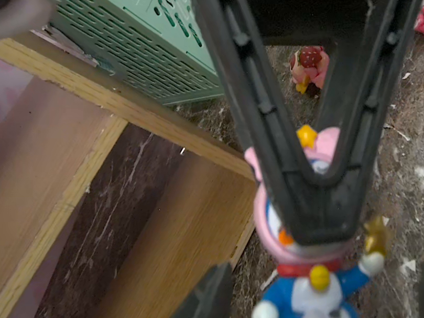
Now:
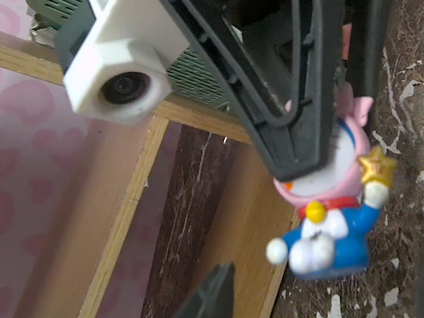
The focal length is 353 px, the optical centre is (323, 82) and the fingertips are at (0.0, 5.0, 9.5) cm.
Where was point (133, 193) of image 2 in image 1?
[71, 198]
